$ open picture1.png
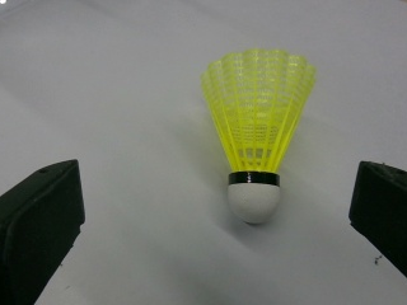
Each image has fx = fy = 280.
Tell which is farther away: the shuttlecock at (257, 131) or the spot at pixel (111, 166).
Of the two, the shuttlecock at (257, 131) and the spot at pixel (111, 166), the farther is the spot at pixel (111, 166).
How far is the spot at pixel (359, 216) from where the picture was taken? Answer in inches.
From the viewpoint of this photo, the spot at pixel (359, 216) is 3.5 in away.
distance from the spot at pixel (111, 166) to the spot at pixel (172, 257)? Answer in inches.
The distance of the spot at pixel (111, 166) from the spot at pixel (172, 257) is about 2.6 in.
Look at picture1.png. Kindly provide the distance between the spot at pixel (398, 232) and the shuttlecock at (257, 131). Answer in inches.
The shuttlecock at (257, 131) lies at a distance from the spot at pixel (398, 232) of about 2.9 in.
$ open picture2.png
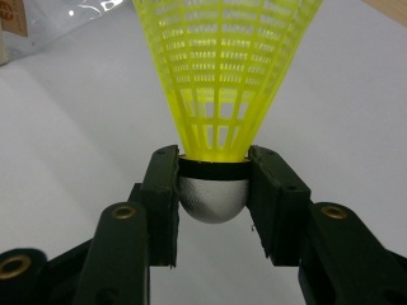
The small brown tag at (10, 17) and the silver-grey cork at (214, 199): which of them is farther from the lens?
From the camera's viewpoint, the farther of the small brown tag at (10, 17) and the silver-grey cork at (214, 199) is the small brown tag.
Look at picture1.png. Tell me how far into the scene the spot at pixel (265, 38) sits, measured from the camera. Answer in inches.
In camera coordinates, the spot at pixel (265, 38) has a depth of 9.4 in.
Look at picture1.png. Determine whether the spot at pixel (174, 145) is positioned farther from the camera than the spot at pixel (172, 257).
yes
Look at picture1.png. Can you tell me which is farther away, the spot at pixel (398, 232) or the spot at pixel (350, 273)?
Between the spot at pixel (350, 273) and the spot at pixel (398, 232), the one that lies farther from the camera is the spot at pixel (350, 273).
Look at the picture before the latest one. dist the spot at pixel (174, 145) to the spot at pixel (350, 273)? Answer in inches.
distance from the spot at pixel (174, 145) to the spot at pixel (350, 273) is roughly 4.7 in
